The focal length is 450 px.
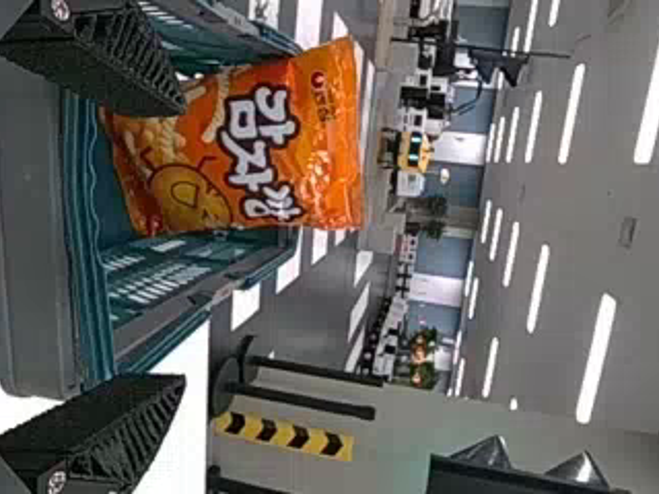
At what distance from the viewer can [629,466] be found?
2.412 metres

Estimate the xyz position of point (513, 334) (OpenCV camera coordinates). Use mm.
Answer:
(2973, 1412, 7036)

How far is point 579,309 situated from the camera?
14.557ft

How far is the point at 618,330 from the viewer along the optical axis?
3.497 metres

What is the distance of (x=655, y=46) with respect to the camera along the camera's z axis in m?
3.561

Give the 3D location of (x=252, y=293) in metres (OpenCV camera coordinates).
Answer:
(-0.485, 0.294, 2.866)

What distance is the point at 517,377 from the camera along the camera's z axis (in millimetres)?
6457

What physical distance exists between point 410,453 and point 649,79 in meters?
3.593

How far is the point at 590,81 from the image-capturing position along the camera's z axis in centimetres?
510.8

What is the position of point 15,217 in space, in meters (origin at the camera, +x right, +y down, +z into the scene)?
(-0.126, -0.012, 0.185)

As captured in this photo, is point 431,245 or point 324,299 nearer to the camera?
point 324,299

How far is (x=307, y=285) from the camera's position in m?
4.162

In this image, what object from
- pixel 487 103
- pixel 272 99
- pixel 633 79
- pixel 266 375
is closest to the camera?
pixel 272 99

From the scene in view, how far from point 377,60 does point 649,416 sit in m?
4.950

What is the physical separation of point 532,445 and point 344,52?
2.812 meters

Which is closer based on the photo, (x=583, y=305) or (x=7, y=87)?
(x=7, y=87)

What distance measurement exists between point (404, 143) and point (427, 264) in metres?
6.442

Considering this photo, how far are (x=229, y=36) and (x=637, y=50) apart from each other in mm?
4905

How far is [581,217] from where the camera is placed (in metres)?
4.772

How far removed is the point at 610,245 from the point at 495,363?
15.427ft

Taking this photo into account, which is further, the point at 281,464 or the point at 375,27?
the point at 375,27

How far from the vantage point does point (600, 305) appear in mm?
3894

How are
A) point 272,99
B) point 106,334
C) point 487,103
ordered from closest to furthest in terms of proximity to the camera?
point 106,334
point 272,99
point 487,103
